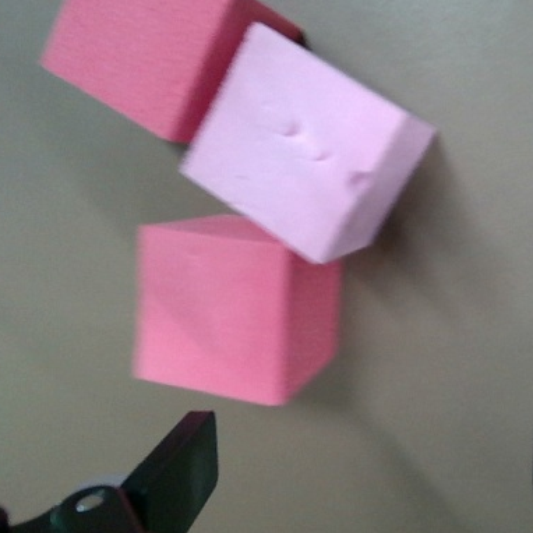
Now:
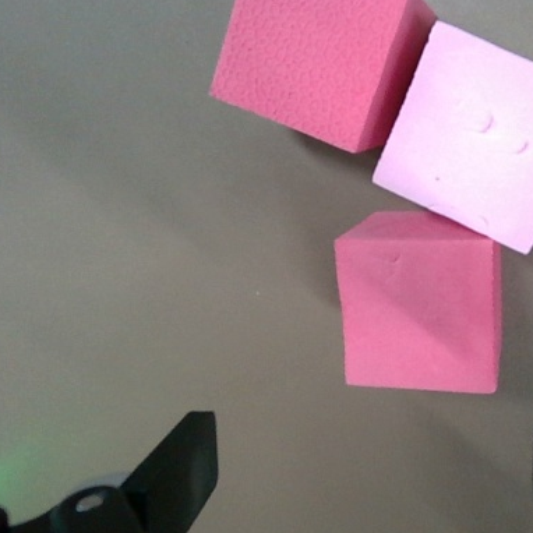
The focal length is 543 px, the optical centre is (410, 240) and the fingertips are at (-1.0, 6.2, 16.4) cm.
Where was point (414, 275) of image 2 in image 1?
[212, 272]
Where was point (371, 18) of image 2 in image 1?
[195, 11]
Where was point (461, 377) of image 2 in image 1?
[243, 384]
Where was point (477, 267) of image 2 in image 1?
[272, 271]
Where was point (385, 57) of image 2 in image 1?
[204, 50]
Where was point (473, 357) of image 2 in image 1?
[257, 364]
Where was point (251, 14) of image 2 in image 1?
out of view
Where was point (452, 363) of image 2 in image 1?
[238, 368]
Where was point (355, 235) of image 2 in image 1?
[169, 225]
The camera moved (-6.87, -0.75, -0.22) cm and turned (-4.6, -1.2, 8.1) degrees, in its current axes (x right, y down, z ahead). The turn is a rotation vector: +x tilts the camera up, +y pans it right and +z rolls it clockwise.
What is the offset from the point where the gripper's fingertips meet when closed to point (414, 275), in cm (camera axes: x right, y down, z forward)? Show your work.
Match in image 1: (212, 272)
Lens distortion: small
Without the rotation = (212, 272) rotated by (4.6, 1.2, -8.1) degrees = (229, 255)
Shift in x = 229 − 414 = -185 px
Pixels from centre = 229 − 410 = -181 px
Depth = (focal length × move right − pixels from centre × move ahead) / shift = (543 × (-6.87) − (-181) × (-0.22)) / (-185) = (-3730.41 − 39.82) / (-185) = -3770.23 / (-185) = 20.4 cm
Right of the camera = (x − centre x) × depth / focal length = (414 − 410) × 20.4 / 543 = 0.2 cm
Down from the camera = (y − centre y) × depth / focal length = (275 − 240) × 20.4 / 543 = 1.3 cm
From the fingertips = (right, down, depth) − fingertips = (0.2, 1.3, 20.4) − (-1.0, 6.2, 16.4) = (1.2, -4.9, 4.0) cm
Between the fingers? no
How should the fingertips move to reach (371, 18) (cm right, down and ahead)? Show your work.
Match in image 1: (195, 11)
Lens distortion: small
Without the rotation = (195, 11) rotated by (4.6, 1.2, -8.1) degrees = (167, -7)
Shift in x = 167 − 371 = -204 px
Pixels from centre = 167 − 410 = -243 px
Depth = (focal length × move right − pixels from centre × move ahead) / shift = (543 × (-6.87) − (-243) × (-0.22)) / (-204) = (-3730.41 − 53.46) / (-204) = -3783.87 / (-204) = 18.5 cm
Right of the camera = (x − centre x) × depth / focal length = (371 − 410) × 18.5 / 543 = -1.3 cm
Down from the camera = (y − centre y) × depth / focal length = (18 − 240) × 18.5 / 543 = -7.6 cm
From the fingertips = (right, down, depth) − fingertips = (-1.3, -7.6, 18.5) − (-1.0, 6.2, 16.4) = (-0.3, -13.8, 2.1) cm
Between the fingers? no
